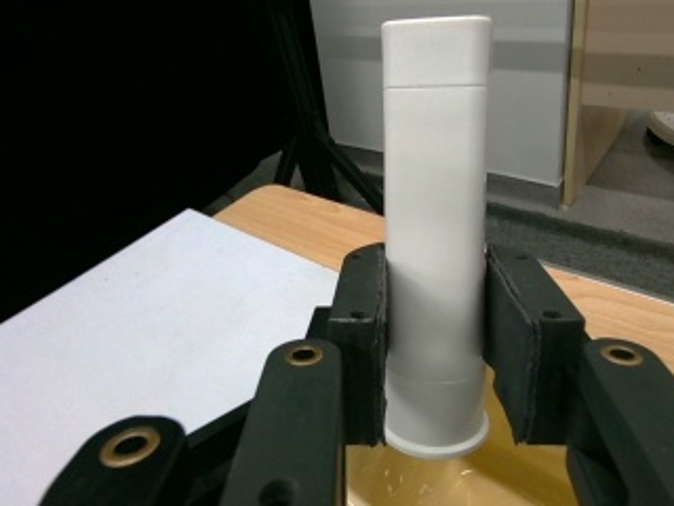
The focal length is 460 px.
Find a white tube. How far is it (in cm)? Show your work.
Location: (426, 243)
Endpoints: (386, 238), (483, 238)
Size in pixels = 483 - 386 = 97 px
True size ≈ 1.9 cm
Distance from the camera = focal length · true size / size in pixels = 460 · 1.9 / 97 = 9.0 cm
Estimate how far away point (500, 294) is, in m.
0.09
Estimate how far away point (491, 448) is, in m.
0.20
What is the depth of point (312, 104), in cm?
138.9
